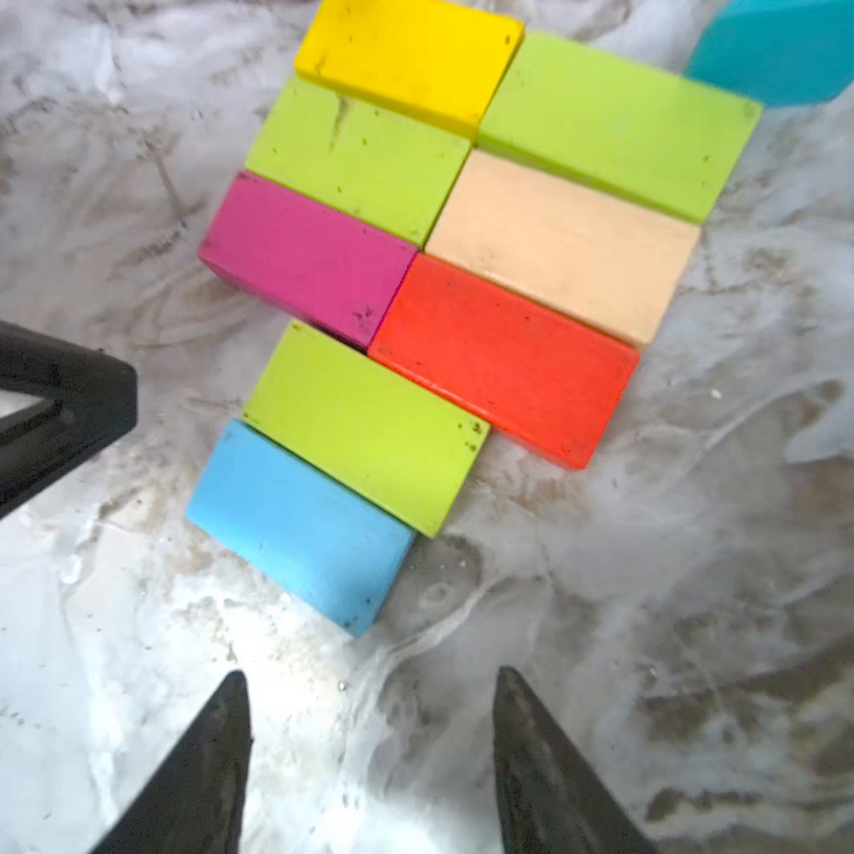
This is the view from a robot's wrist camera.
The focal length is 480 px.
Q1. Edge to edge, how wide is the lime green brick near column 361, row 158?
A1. ~29mm

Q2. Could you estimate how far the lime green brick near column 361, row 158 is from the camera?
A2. ~132mm

